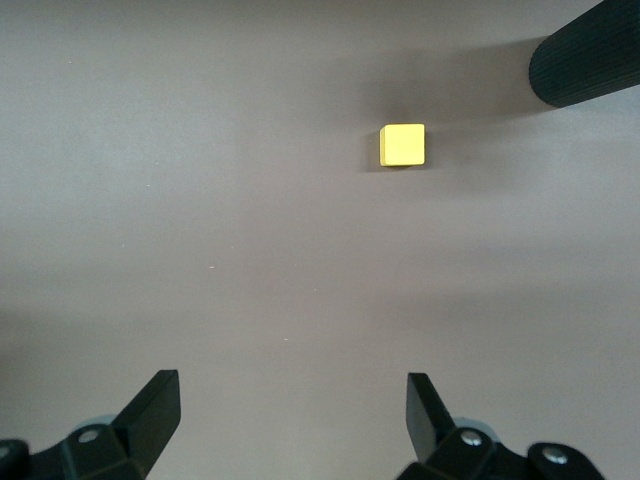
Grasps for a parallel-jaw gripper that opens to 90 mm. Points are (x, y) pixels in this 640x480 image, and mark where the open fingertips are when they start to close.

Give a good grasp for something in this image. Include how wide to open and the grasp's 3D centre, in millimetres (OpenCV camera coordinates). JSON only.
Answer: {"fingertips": [[371, 148], [426, 145]], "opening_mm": 73, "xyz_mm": [101, -125, 511]}

